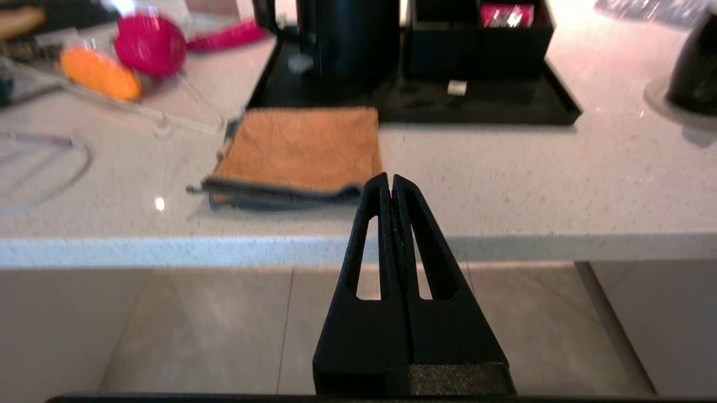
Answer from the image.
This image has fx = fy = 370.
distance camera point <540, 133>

0.387 metres.

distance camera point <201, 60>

0.506 metres.

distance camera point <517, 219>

0.302 metres.

